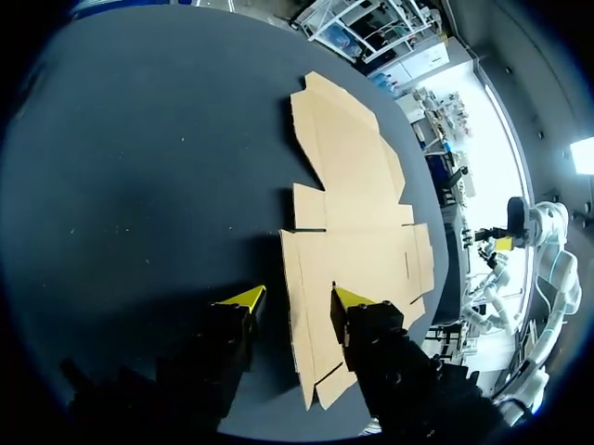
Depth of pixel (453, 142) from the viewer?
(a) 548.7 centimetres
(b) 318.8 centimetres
b
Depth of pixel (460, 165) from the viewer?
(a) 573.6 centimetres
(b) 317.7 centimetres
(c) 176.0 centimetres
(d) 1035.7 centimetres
b
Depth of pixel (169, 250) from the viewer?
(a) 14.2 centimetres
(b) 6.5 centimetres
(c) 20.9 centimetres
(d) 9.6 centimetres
d
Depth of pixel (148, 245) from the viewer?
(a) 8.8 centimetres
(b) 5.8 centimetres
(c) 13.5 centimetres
a
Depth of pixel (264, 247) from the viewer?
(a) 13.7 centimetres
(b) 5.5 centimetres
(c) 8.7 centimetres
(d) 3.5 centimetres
a
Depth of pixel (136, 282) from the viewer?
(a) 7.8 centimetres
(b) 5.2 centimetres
a
